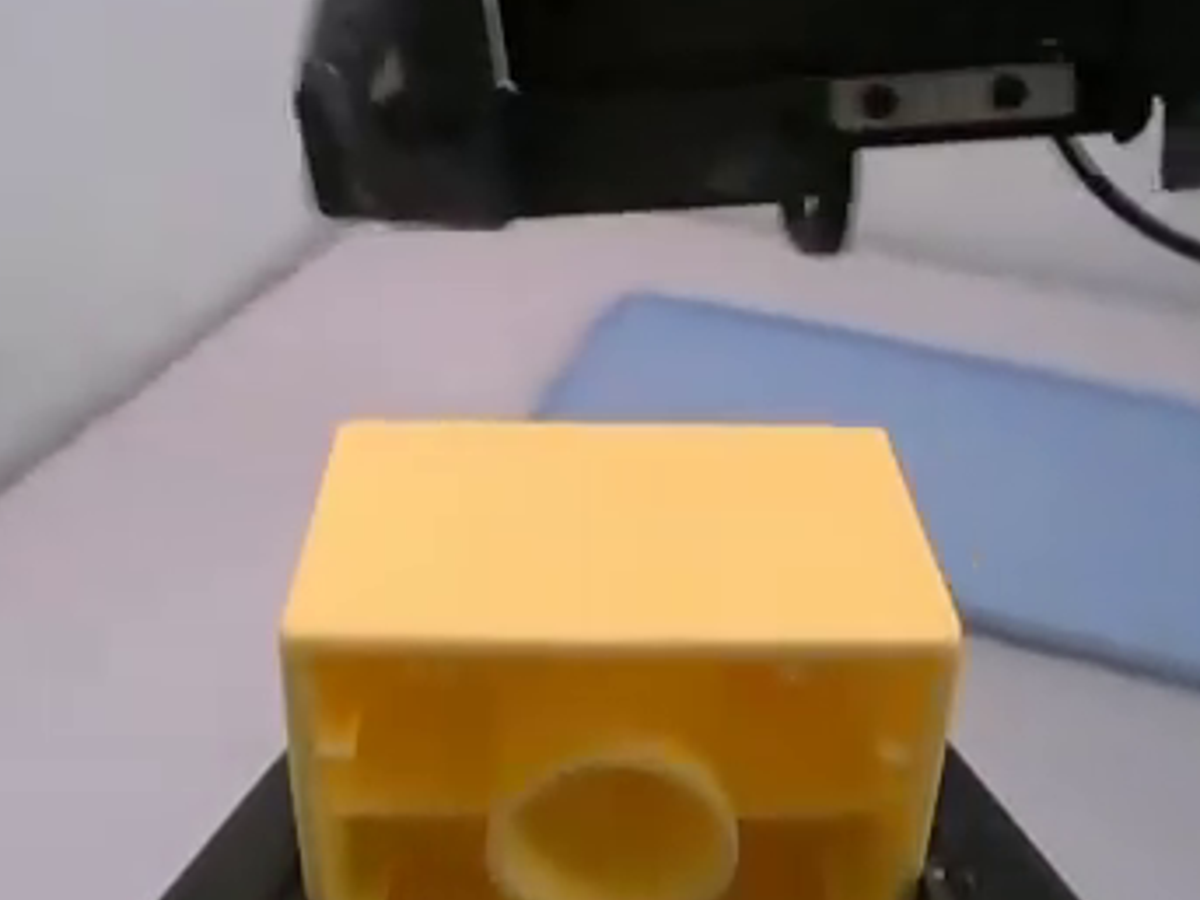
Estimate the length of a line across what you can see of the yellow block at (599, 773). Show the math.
Physical size ≈ 3.0 cm
Opposite edges: (292, 773), (939, 773)
Size in the image = 939 − 292 = 647 px
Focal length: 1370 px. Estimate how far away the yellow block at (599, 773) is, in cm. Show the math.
Distance = focal length × physical size ÷ size in the image = 1370 × 3.0 ÷ 647 = 6.4 cm
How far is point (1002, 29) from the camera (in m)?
0.203
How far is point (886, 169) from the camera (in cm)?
97.6
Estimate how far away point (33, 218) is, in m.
0.649
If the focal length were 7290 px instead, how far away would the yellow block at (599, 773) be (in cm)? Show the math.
Distance = focal length × physical size ÷ size in the image = 7290 × 3.0 ÷ 647 = 33.8 cm
